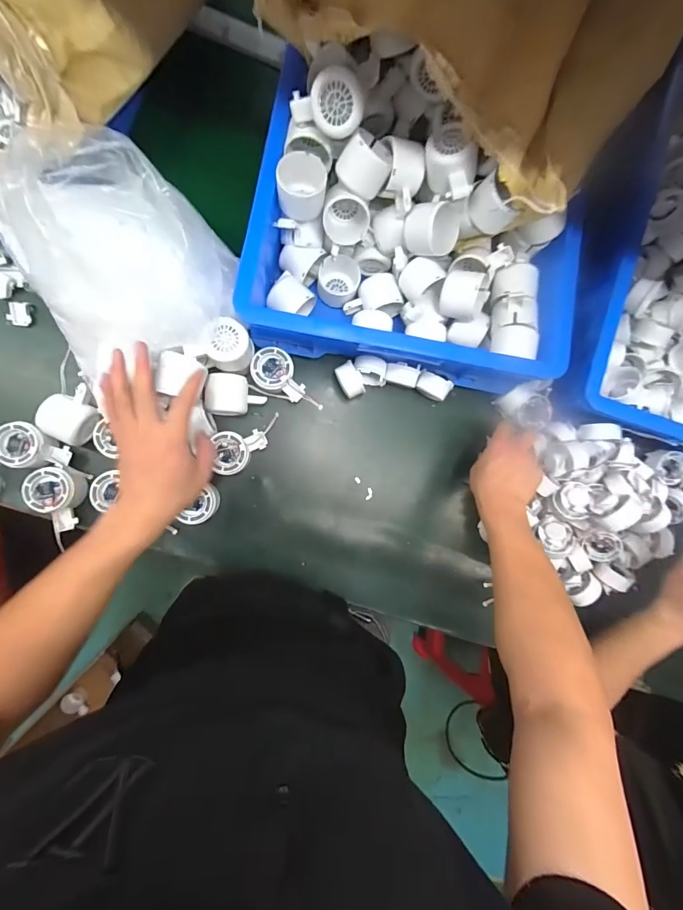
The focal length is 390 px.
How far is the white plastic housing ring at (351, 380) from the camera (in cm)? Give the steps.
Edge pixels: (342, 364), (358, 396)
Actual size ≈ 5.2 cm
Size in the image = sqrt((358 - 342)^2 + (396 - 364)^2) = 36 px
Depth = focal length * actual size / size in the image = 390 * 5.2 / 36 = 56.3 cm
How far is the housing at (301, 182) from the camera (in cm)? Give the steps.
Edge pixels: (301, 151), (301, 223)
Actual size ≈ 8.8 cm
Size in the image = 223 - 151 = 72 px
Depth = focal length * actual size / size in the image = 390 * 8.8 / 72 = 47.7 cm
